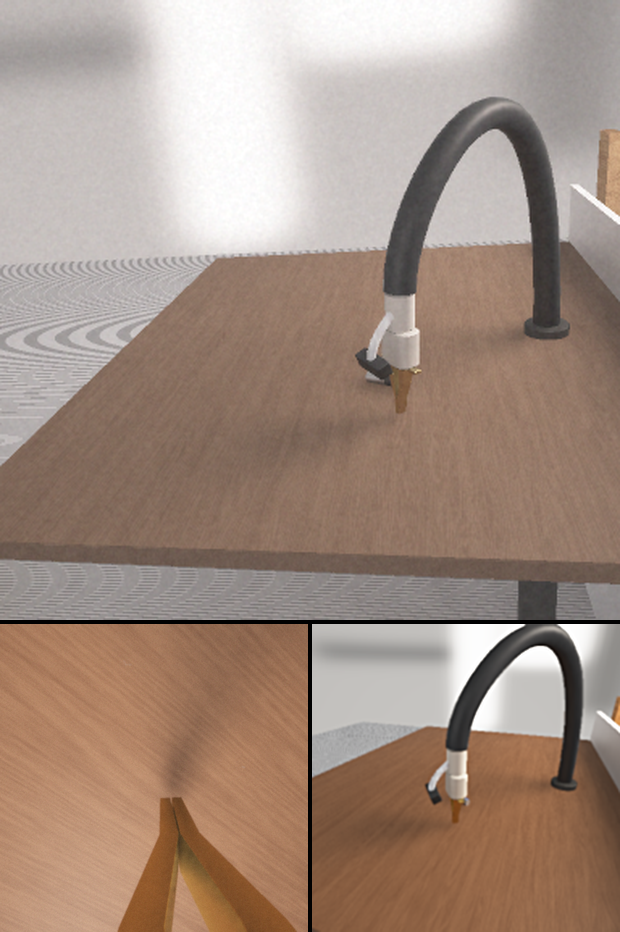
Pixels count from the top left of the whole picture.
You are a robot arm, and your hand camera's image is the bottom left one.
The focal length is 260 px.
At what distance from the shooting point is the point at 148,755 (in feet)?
0.364

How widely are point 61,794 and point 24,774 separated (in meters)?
0.017

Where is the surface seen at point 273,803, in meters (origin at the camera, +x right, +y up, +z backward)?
(0.056, -0.012, -0.124)

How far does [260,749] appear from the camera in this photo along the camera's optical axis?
0.114 m

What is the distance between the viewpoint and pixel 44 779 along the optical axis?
11.1cm

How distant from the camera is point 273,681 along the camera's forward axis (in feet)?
0.342

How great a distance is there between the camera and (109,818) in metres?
0.120

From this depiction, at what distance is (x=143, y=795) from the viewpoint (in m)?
0.117

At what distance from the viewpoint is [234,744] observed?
0.368 ft

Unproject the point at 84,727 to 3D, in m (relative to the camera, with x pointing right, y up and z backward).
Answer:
(-0.028, 0.020, -0.105)

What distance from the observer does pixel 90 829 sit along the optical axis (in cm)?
12.1

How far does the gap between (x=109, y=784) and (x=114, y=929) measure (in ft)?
0.285

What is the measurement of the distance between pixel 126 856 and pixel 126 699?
0.074m

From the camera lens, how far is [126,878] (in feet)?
0.435

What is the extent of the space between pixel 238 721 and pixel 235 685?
14 mm

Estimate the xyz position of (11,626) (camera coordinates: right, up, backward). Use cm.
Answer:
(-5.1, 5.4, -9.1)

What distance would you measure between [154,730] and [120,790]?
30 millimetres
